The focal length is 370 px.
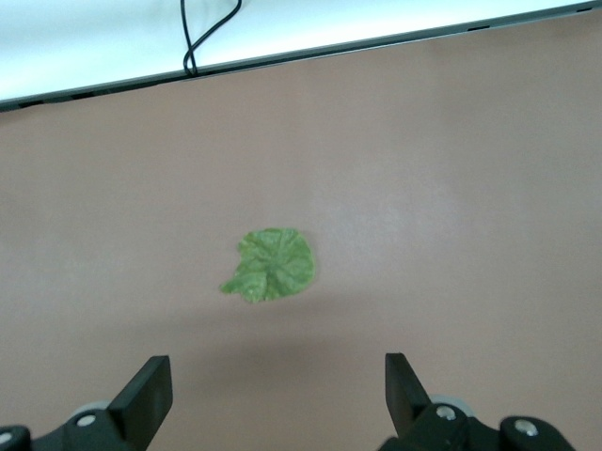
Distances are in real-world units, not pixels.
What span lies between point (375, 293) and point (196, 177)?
0.322 metres

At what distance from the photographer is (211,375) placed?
1.725 feet

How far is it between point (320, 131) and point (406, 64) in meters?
0.171

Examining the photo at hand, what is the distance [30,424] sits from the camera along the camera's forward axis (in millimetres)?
532

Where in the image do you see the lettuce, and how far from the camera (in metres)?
(271, 265), 0.536 metres

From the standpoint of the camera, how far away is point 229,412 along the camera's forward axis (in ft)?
1.701

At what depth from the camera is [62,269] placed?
0.556 m

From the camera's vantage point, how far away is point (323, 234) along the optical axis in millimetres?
540

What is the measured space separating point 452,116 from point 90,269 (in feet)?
1.965

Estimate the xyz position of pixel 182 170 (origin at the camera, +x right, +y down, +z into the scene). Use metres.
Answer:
(-0.188, -0.087, 0.562)

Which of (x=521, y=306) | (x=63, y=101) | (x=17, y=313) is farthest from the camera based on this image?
(x=63, y=101)

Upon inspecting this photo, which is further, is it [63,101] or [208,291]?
[63,101]

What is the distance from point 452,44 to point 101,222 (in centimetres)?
61.2

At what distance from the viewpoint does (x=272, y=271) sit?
0.535 m

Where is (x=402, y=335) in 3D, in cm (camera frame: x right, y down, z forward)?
(14.1, 15.6, 51.8)

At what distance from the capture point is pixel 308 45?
569 mm

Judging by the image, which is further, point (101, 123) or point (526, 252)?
point (101, 123)

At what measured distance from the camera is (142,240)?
55.4cm

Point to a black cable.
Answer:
(215, 27)
